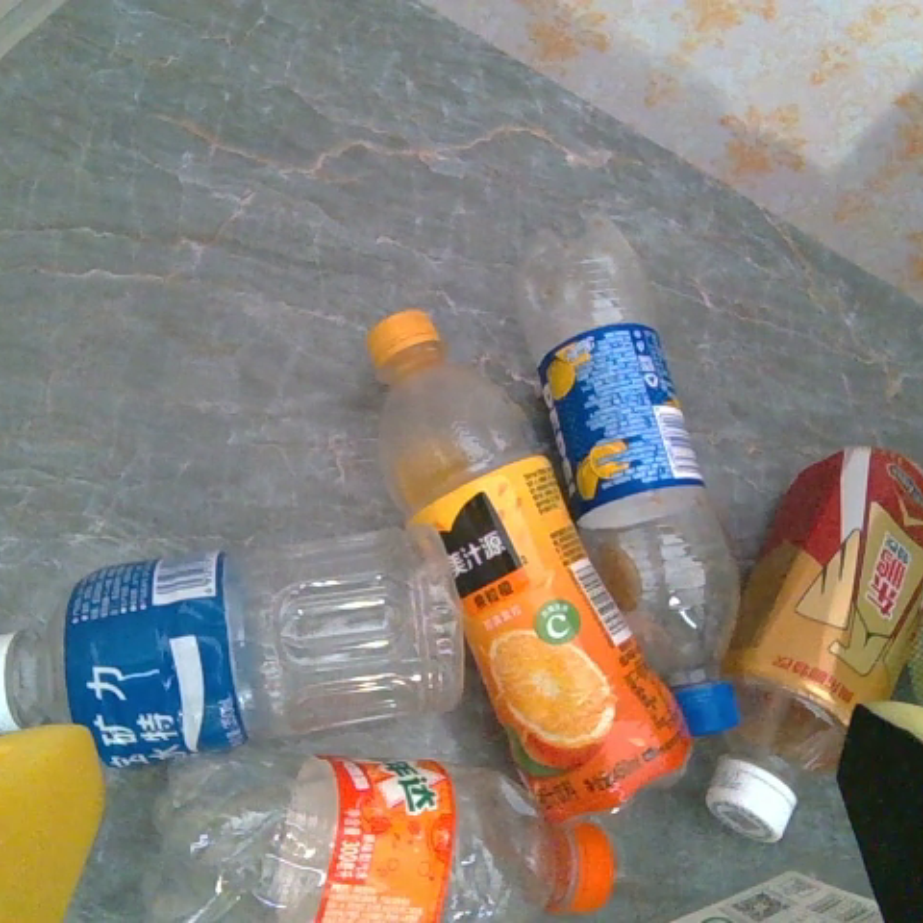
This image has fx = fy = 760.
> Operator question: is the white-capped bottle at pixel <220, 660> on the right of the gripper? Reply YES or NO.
NO
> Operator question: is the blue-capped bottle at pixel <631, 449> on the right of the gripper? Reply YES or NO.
YES
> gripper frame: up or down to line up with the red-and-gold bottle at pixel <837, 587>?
down
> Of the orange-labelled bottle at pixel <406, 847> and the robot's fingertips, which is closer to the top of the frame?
the robot's fingertips
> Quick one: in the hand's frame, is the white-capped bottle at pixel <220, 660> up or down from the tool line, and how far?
down 7.8 cm
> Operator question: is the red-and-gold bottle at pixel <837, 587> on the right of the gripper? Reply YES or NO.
YES
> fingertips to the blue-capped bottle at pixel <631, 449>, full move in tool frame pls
right 6.7 cm, down 5.9 cm, forward 21.6 cm
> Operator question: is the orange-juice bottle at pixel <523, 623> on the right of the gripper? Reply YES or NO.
YES
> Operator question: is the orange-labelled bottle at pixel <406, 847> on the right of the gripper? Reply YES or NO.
NO
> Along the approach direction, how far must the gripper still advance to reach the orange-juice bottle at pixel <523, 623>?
14.9 cm
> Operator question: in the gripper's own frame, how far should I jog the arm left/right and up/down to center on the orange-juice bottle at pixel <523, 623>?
right 2.0 cm, down 9.7 cm
